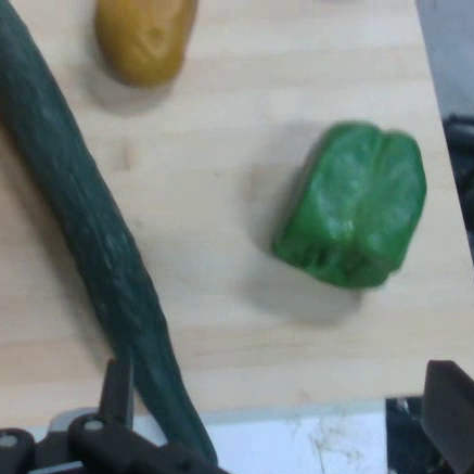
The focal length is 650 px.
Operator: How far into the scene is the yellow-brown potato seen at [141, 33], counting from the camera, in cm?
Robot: 36.5 cm
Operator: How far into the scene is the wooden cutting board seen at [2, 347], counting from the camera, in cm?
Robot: 36.2 cm
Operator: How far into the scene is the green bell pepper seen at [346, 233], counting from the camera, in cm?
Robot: 33.1 cm
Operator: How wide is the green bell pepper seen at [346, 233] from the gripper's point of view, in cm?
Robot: 5.9 cm
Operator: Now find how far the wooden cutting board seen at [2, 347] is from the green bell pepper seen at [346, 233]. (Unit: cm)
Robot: 19.3 cm
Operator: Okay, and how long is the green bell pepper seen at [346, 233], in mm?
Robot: 85 mm
